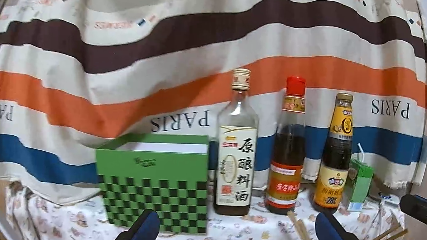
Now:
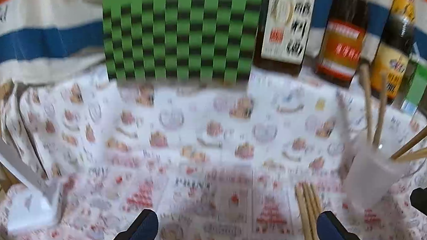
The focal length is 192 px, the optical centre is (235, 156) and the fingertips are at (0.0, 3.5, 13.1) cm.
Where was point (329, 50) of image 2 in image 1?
[271, 189]
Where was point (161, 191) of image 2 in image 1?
out of view
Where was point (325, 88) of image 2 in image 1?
[269, 222]
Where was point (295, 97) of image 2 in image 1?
[244, 235]
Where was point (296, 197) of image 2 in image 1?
out of view
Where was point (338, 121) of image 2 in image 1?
out of view
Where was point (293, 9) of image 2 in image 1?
[237, 166]
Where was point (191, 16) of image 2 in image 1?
[161, 193]
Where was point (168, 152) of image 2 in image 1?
out of view
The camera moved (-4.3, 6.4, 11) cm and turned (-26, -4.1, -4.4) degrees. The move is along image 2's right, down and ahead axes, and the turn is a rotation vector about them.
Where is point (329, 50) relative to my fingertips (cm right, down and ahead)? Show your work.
In image 1: (271, 189)
Lens distortion: too large to triangulate
Depth by eye ≈ 22.6 cm
Right of the camera ≈ 13.8 cm
Down from the camera ≈ -15.6 cm
From the fingertips = (right, down, depth) - fingertips = (13.8, -15.6, 22.6) - (0.0, 3.5, 13.1) = (13.8, -19.1, 9.5) cm
Between the fingers? no
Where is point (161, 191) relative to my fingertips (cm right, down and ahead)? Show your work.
In image 1: out of view, so can't triangulate
Depth by eye ≈ 24.7 cm
Right of the camera ≈ -10.2 cm
Down from the camera ≈ 4.8 cm
From the fingertips = (right, down, depth) - fingertips = (-10.2, 4.8, 24.7) - (0.0, 3.5, 13.1) = (-10.2, 1.3, 11.6) cm
Between the fingers? no
